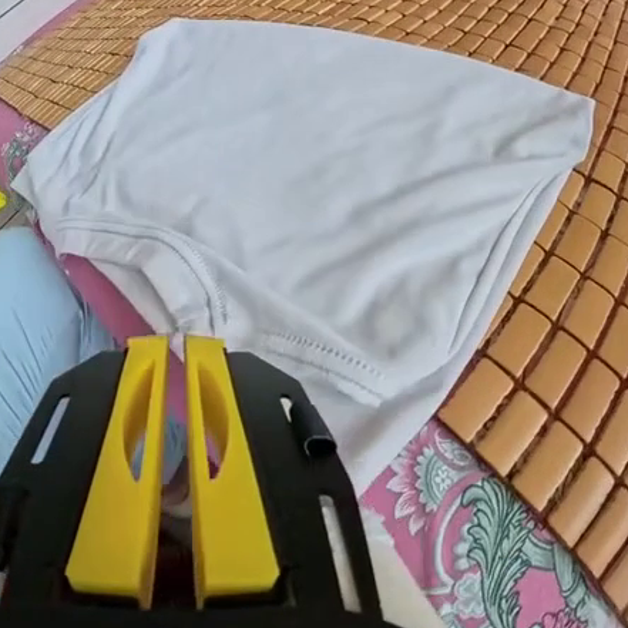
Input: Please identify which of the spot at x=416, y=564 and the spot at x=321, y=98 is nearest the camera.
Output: the spot at x=416, y=564
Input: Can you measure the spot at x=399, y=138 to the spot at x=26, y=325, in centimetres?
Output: roughly 38.6 centimeters
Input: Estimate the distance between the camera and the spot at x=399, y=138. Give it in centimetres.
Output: roughly 26.7 centimeters
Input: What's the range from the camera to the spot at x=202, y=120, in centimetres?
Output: roughly 31.7 centimeters
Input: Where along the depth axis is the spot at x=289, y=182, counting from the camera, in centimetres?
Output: roughly 26.6 centimeters
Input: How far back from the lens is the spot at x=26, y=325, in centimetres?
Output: roughly 33.9 centimeters
